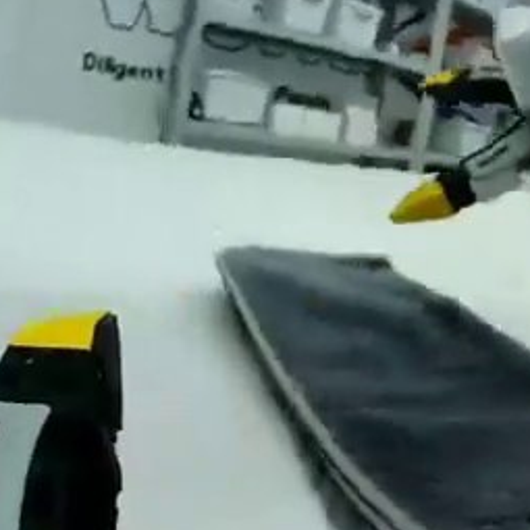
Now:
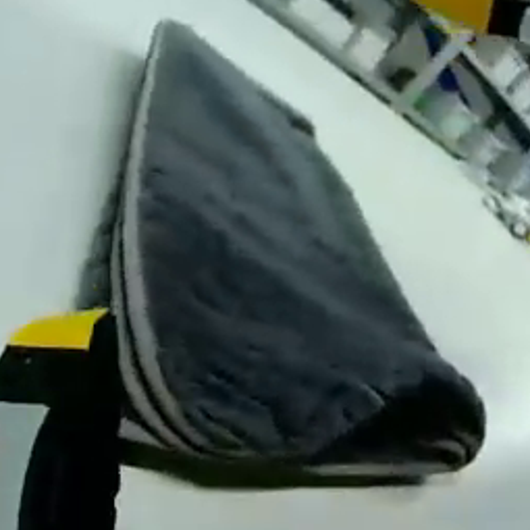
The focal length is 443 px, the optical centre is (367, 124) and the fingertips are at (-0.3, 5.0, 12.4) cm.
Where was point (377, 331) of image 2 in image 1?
out of view
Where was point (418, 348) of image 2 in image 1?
out of view
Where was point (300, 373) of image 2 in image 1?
out of view
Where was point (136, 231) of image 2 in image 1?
[349, 462]
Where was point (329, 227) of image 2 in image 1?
[457, 348]
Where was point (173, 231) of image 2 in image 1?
[370, 446]
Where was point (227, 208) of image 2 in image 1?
[376, 395]
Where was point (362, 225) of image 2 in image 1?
[483, 326]
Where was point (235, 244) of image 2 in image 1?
[410, 423]
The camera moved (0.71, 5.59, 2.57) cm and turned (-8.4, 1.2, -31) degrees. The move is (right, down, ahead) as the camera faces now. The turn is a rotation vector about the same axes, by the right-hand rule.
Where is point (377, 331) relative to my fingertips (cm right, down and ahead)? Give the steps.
Same point in image 1: out of view, so can't triangulate
Estimated depth ≈ 18.4 cm
Right of the camera ≈ 0.5 cm
Down from the camera ≈ 9.3 cm
Offset = (right, down, depth) - fingertips = (0.5, 9.3, 18.4) - (-0.3, 5.0, 12.4) = (0.8, 4.3, 6.0) cm
Between the fingers? no
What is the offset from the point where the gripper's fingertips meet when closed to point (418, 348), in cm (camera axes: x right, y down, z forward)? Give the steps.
Same point in image 1: out of view, so can't triangulate
Estimated depth ≈ 19.2 cm
Right of the camera ≈ 2.5 cm
Down from the camera ≈ 10.7 cm
Offset = (right, down, depth) - fingertips = (2.5, 10.7, 19.2) - (-0.3, 5.0, 12.4) = (2.8, 5.7, 6.8) cm
Between the fingers? no
